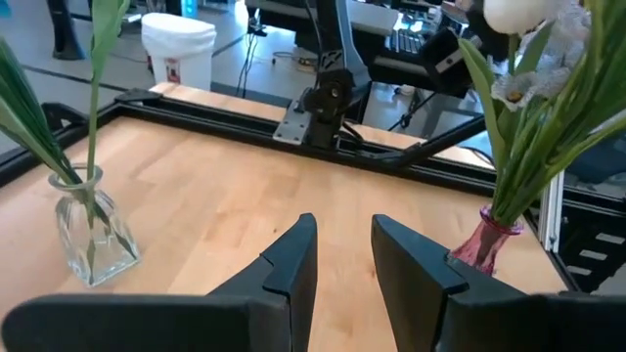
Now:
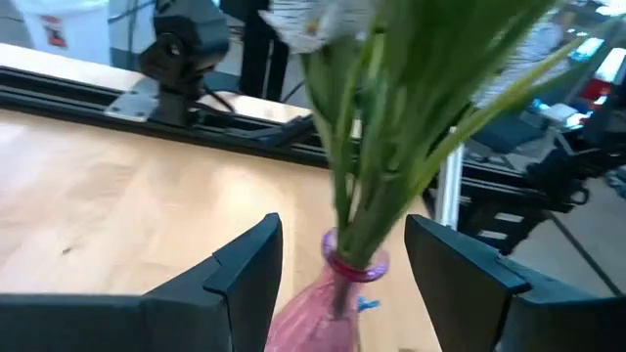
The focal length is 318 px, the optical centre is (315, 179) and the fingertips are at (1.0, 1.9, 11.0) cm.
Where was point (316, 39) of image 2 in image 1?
[516, 105]
